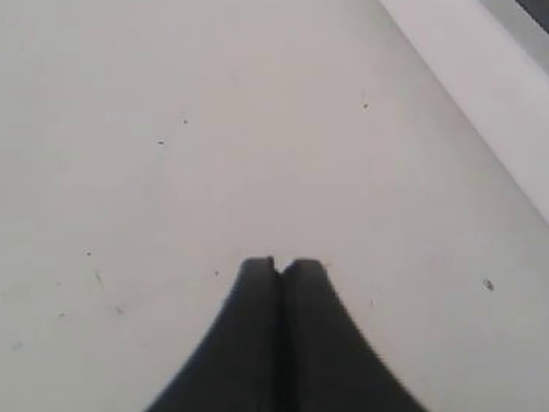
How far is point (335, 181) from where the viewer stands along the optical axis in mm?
291

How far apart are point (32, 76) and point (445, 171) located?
0.655 ft

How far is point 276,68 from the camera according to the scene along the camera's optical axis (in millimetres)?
339

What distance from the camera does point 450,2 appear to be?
0.879 ft

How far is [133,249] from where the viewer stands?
279 mm

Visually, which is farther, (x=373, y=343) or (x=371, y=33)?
(x=371, y=33)

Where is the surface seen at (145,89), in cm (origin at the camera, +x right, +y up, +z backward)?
(-6.0, 5.3, -33.8)

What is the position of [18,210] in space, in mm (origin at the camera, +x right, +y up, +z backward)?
(-101, -1, -297)

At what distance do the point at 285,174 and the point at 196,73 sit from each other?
8.0 cm

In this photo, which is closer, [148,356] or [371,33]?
[148,356]

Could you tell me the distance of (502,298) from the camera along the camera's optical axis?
0.828 feet

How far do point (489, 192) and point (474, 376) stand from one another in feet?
0.246

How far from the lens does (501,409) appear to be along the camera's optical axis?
0.751ft

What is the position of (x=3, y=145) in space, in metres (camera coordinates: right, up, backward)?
(-0.117, 0.026, -0.322)

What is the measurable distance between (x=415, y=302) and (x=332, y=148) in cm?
7.8

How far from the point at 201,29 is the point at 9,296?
16.3 centimetres

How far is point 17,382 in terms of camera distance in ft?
0.816

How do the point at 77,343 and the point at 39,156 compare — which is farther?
the point at 39,156

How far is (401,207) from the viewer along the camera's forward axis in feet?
0.919

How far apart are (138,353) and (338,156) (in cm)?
10.9

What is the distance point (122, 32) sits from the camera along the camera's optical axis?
14.52 inches
